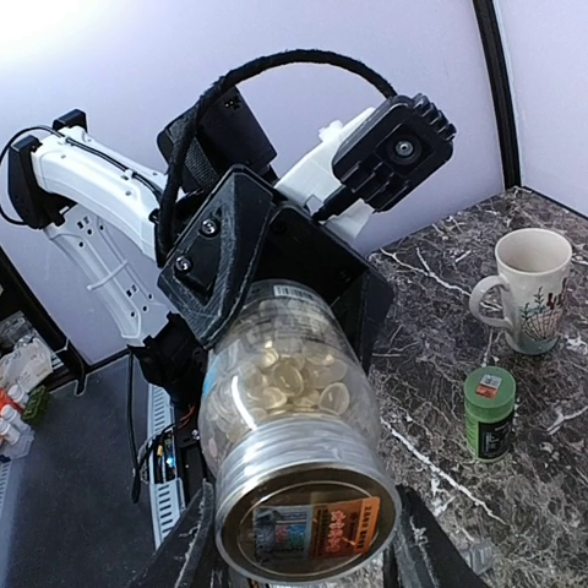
(1) Can you tell me the distance from the gripper's fingers to the lid seen at (489, 386)?
Solution: 31 centimetres
